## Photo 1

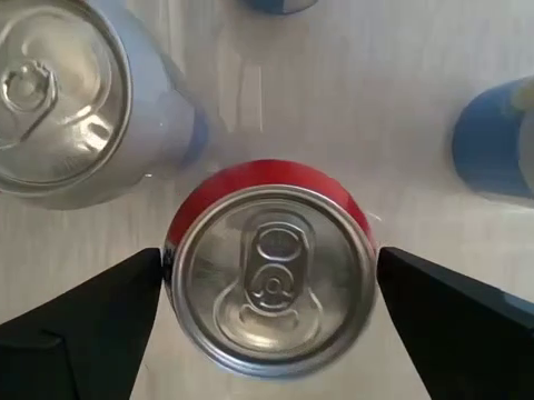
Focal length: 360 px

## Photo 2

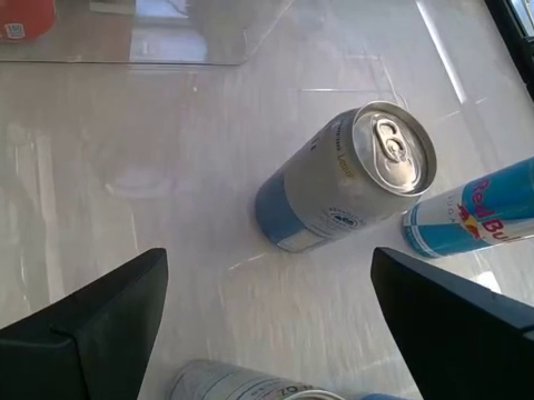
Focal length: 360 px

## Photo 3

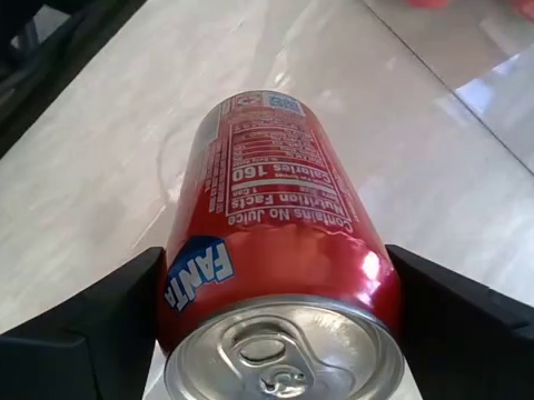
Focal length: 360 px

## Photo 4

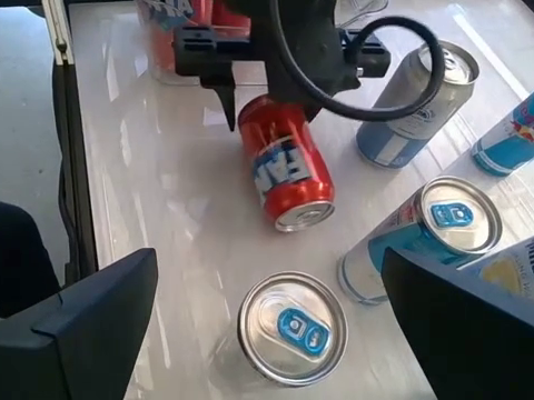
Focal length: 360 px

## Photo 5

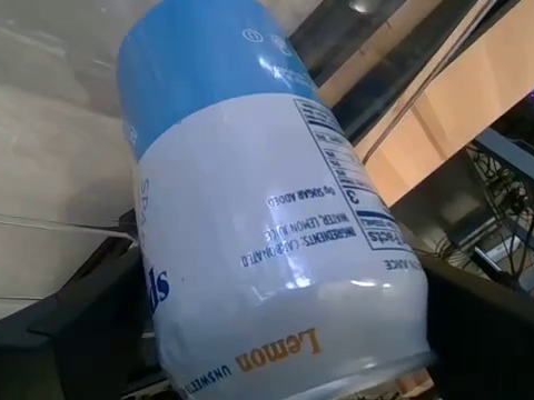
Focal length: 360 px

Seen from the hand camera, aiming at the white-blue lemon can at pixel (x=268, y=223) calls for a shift up.
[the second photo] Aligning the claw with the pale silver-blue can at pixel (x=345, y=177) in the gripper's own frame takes 42 mm right and 3 mm up.
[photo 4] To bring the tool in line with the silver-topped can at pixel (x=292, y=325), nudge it right.
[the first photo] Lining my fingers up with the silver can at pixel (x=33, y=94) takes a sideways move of 64 mm left.
